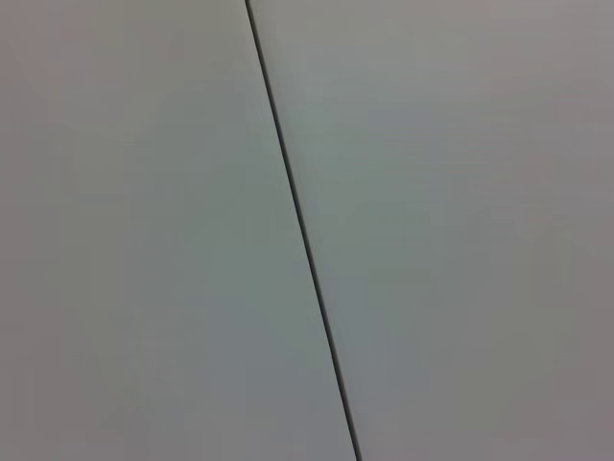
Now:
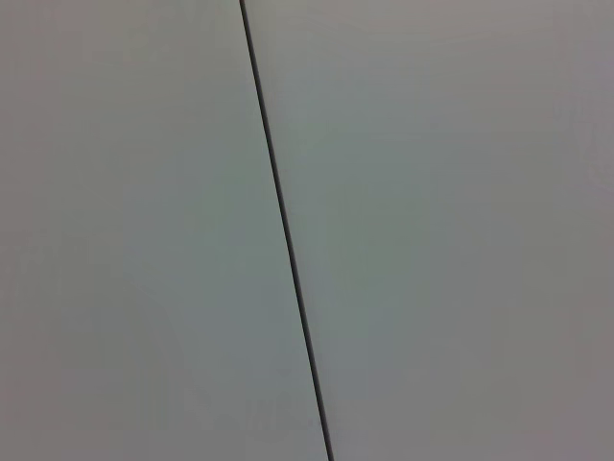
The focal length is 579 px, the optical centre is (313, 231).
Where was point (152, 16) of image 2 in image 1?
[188, 123]
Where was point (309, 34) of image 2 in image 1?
[339, 129]
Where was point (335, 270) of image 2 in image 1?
[380, 366]
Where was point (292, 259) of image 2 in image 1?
[335, 356]
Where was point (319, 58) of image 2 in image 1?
[351, 152]
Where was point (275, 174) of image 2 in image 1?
[313, 268]
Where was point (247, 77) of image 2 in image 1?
[281, 174]
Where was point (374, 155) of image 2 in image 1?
[411, 244]
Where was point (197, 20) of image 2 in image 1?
[231, 124]
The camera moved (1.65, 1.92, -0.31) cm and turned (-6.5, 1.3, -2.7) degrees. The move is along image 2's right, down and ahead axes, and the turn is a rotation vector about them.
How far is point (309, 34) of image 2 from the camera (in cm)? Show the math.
In image 1: (339, 129)
Lens distortion: small
Corrected for the turn = (339, 129) rotated by (6.5, -1.3, 2.7) degrees = (333, 61)
Shift in y = 61 - 34 = 27 px
Pixels from centre = 61 - 231 = -170 px
Depth = (focal length × move down - pixels from centre × move ahead) / shift = (579 × 1.92 - (-170) × (-0.31)) / 27 = (1111.68 - 52.7) / 27 = 1058.98 / 27 = 39.2 cm
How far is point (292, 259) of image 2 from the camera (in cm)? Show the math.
In image 1: (335, 356)
Lens distortion: small
Corrected for the turn = (335, 356) rotated by (6.5, -1.3, 2.7) degrees = (317, 289)
Shift in y = 289 - 259 = 30 px
Pixels from centre = 289 - 231 = 58 px
Depth = (focal length × move down - pixels from centre × move ahead) / shift = (579 × 1.92 - 58 × (-0.31)) / 30 = (1111.68 - (-17.98)) / 30 = 1129.66 / 30 = 37.7 cm
